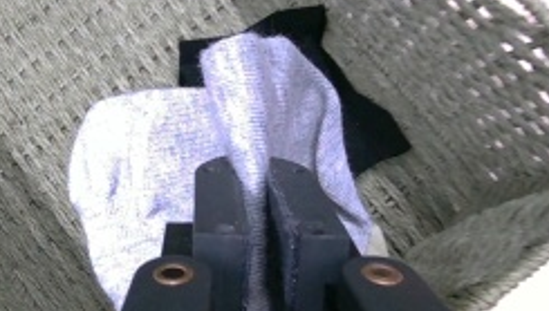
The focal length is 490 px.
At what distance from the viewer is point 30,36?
29.2 cm

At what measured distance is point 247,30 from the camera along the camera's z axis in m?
0.294

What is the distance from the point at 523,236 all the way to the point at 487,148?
8.4cm

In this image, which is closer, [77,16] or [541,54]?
[541,54]

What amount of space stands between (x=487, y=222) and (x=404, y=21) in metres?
0.105

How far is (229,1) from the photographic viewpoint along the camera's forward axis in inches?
12.06

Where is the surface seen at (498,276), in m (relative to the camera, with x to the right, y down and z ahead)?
(0.075, 0.041, 0.176)

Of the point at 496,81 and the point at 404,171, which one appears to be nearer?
the point at 496,81

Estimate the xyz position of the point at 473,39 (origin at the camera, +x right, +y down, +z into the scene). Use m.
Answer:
(0.085, -0.050, 0.226)

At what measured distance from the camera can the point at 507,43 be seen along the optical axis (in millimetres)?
212

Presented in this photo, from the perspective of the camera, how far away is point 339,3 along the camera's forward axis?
0.968 feet

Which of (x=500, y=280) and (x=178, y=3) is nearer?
(x=500, y=280)

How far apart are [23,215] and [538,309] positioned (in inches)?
11.84

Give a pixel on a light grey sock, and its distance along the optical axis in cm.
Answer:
(180, 157), 10.5 cm

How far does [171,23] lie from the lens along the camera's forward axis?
0.301 m

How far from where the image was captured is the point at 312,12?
0.293 m

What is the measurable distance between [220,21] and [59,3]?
0.343 ft

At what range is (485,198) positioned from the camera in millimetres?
275
